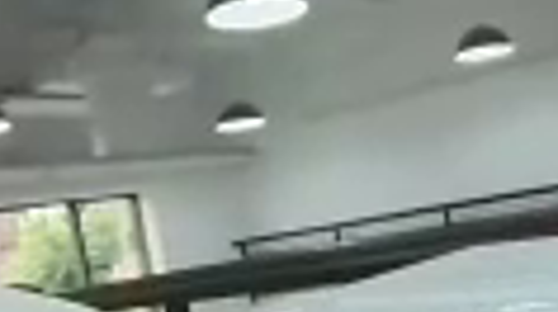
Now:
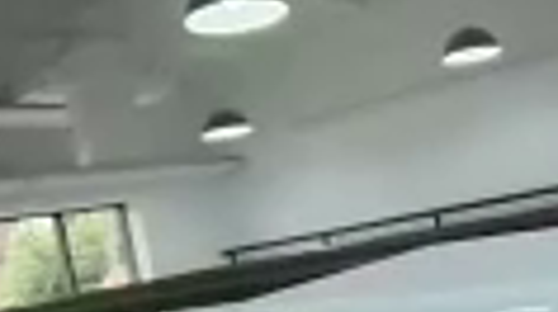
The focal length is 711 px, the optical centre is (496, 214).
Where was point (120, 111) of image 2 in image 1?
[137, 102]
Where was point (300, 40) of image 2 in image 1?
[315, 34]
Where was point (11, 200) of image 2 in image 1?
[26, 188]
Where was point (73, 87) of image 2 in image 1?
[91, 78]
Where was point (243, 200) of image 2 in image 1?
[255, 192]
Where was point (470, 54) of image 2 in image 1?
[484, 51]
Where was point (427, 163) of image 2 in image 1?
[439, 159]
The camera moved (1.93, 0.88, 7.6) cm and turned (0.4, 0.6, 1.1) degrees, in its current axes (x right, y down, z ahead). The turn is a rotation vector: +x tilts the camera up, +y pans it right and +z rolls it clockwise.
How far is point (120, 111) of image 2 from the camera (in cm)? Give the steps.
In image 1: (137, 102)
Lens distortion: too large to triangulate
Depth ≈ 551.5 cm
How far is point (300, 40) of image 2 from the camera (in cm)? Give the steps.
In image 1: (315, 34)
Lens distortion: too large to triangulate
Depth ≈ 627.0 cm
